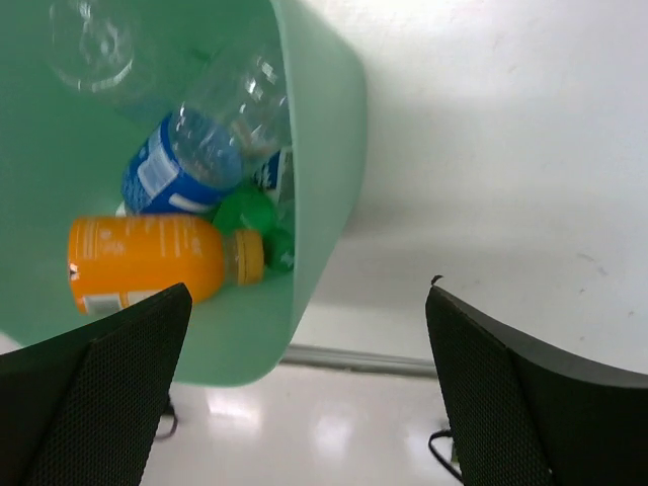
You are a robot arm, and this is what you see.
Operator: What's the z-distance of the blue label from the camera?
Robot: 0.256 m
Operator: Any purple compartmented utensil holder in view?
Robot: No
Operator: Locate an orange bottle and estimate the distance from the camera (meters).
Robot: x=143, y=258, 0.243 m
